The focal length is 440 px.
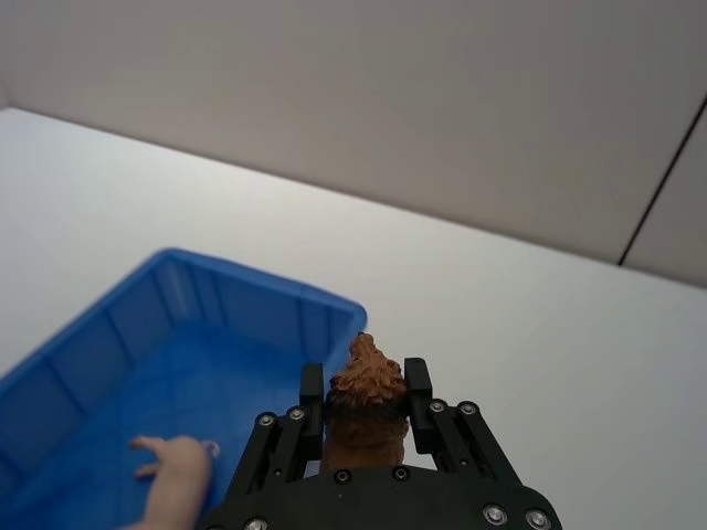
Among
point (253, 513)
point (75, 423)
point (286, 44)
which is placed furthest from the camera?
point (286, 44)

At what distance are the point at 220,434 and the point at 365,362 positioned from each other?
0.181 m

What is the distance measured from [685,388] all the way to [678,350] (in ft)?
0.127

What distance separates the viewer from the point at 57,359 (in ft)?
0.892

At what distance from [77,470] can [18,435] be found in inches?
1.68

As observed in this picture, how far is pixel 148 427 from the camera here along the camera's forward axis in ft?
0.986

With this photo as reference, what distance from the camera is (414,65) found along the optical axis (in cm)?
42.2

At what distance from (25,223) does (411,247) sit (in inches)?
17.36

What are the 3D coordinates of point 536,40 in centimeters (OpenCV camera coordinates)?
(15.6, -19.1, 36.4)

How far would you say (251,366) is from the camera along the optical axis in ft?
1.116

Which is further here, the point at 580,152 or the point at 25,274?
the point at 25,274

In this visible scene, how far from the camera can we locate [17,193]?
542mm

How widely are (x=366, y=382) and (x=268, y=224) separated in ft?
1.185

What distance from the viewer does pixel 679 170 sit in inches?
14.59

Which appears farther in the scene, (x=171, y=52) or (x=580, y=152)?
(x=171, y=52)

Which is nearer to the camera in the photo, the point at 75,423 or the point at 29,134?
the point at 75,423

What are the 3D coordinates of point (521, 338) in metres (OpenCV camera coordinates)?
(0.144, 0.062, 0.368)

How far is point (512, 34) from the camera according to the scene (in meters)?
0.370

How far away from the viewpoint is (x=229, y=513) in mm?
107

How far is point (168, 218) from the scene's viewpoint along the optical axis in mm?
505

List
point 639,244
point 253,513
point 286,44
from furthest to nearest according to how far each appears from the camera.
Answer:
point 286,44, point 639,244, point 253,513

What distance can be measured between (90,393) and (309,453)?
0.751 feet

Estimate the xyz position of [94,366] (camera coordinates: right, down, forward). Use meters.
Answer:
(-0.178, 0.070, 0.299)
